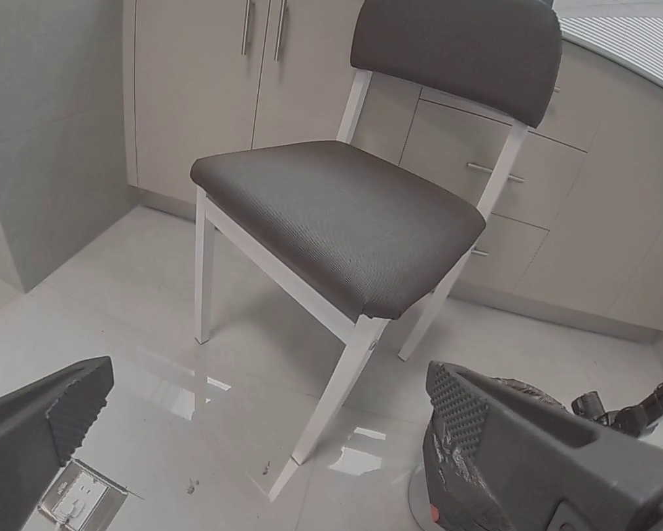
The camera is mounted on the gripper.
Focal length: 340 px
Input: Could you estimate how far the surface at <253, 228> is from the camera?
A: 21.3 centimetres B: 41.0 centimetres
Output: B
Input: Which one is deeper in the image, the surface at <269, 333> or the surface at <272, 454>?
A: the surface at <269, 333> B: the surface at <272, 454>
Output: A
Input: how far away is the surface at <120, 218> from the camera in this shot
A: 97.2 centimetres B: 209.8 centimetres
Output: A
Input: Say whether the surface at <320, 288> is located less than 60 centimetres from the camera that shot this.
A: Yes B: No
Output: A
